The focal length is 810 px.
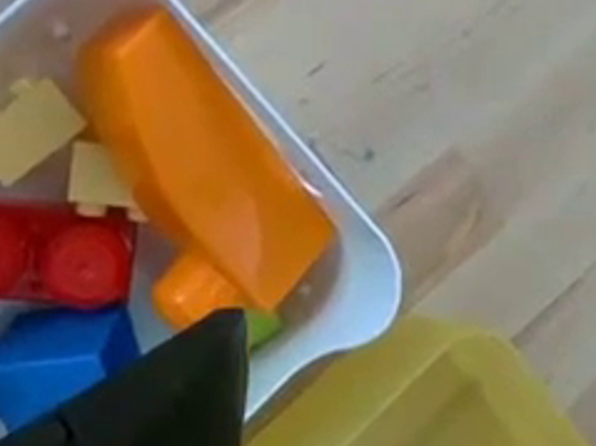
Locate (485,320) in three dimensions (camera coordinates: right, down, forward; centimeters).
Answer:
(8.2, 4.2, 34.7)

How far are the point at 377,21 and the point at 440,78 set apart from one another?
0.116 feet

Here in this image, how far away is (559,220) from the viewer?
35.0 cm

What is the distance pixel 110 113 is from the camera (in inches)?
9.16

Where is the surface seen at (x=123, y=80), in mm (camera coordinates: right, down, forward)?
(-47, -39, 223)

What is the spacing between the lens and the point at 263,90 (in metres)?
0.309

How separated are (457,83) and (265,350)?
0.135 meters

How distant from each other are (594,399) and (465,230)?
10.8 centimetres

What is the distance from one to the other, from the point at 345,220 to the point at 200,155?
5.0 cm

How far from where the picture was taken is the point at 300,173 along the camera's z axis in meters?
0.249

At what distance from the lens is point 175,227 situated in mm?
246

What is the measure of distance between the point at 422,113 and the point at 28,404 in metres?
0.181

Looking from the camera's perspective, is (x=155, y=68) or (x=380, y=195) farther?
(x=380, y=195)

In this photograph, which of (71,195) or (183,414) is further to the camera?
(71,195)

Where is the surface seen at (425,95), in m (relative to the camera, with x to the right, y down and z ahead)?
(0.053, -0.052, 0.326)

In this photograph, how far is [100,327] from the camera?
0.866 ft

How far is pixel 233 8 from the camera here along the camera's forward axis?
302mm

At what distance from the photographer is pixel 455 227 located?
13.30 inches

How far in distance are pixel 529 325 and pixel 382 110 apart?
0.118 meters

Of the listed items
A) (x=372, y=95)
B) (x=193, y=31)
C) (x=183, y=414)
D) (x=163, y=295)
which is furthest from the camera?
(x=372, y=95)

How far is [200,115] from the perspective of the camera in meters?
0.233

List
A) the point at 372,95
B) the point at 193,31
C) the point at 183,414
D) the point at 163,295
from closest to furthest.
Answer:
1. the point at 183,414
2. the point at 193,31
3. the point at 163,295
4. the point at 372,95

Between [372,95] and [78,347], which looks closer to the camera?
[78,347]
